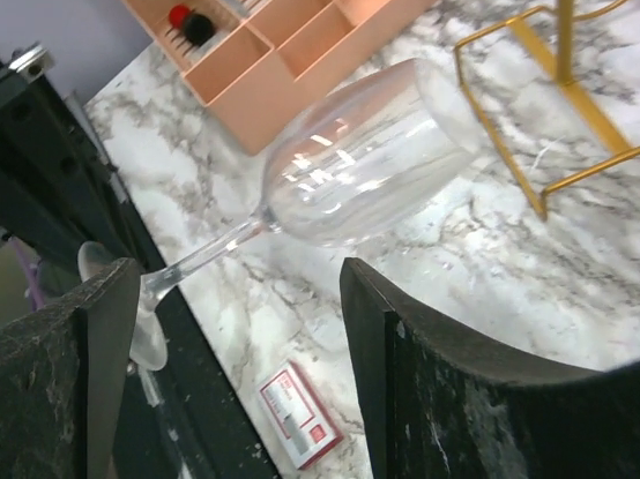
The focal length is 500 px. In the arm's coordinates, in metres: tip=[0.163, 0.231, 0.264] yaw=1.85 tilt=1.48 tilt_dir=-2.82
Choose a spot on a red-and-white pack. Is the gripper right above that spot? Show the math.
Red-and-white pack: pixel (305, 429)
Going straight down, the gripper lands at: (423, 420)
Offset right in the picture ≈ -0.081 m
Offset up in the picture ≈ -0.002 m
Picture right, in the arm's axes = (cos(yaw), sin(yaw)) = (cos(1.85), sin(1.85)) = (-0.276, 0.961)
Picture up, in the arm's axes = (-sin(yaw), cos(yaw)) = (-0.961, -0.276)
Move = offset right × picture right + offset up × picture up = -0.081 × (-0.276, 0.961) + (-0.002) × (-0.961, -0.276) = (0.024, -0.077) m
Goal = tip + move = (0.163, 0.231) + (0.024, -0.077) = (0.187, 0.154) m
Length of the move = √(0.024² + (-0.077)²) = 0.081 m
Lined up (within 0.02 m)? 0.081 ≥ 0.02, so no
